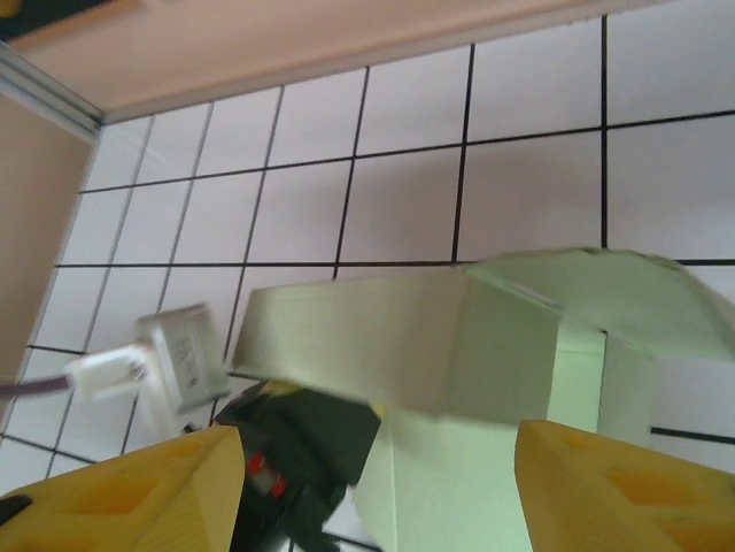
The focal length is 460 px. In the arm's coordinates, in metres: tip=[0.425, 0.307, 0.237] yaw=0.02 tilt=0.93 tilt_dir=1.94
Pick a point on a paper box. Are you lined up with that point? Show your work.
Paper box: pixel (480, 347)
Spot straight below the gripper: (527, 459)
Error right in the picture ≈ 0.018 m (as if seen from straight overhead; perspective puts the point's pixel left of the landing spot)
Error up in the picture ≈ 0.024 m
Picture right, in the arm's axes = (cos(yaw), sin(yaw)) = (cos(0.02), sin(0.02)) = (1.000, 0.020)
Picture up, in the arm's axes = (-sin(yaw), cos(yaw)) = (-0.020, 1.000)
Move = error right * picture right + error up * picture up = 0.018 * (1.000, 0.020) + 0.024 * (-0.020, 1.000) = (0.018, 0.024) m
New position = tip + move = (0.425, 0.307) + (0.018, 0.024) = (0.443, 0.331) m
Length of the move = sqrt(0.018^2 + 0.024^2) = 0.030 m
Lined up (within 0.02 m)? 0.030 >= 0.02, so no
